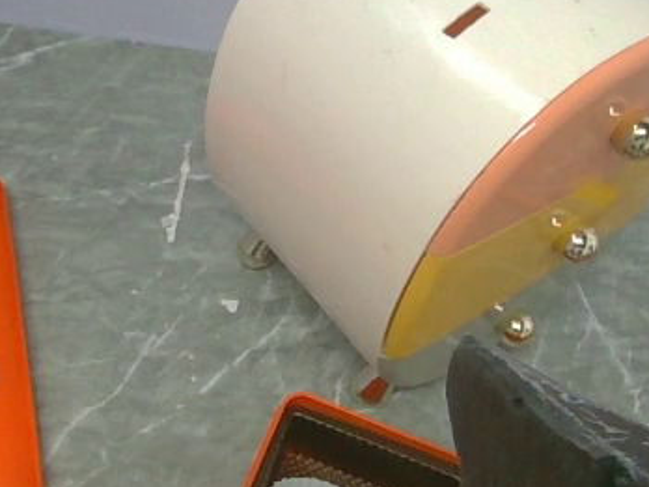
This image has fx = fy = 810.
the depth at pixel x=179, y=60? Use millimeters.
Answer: Looks like 687 mm.
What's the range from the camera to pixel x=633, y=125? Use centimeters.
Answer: Close to 37.9 cm.
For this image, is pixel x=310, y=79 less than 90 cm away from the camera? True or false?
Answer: true
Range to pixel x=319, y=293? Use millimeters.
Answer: It's about 445 mm away.
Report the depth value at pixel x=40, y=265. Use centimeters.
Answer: Maybe 51.8 cm.
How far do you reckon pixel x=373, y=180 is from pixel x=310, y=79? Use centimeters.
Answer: That's roughly 6.1 cm.
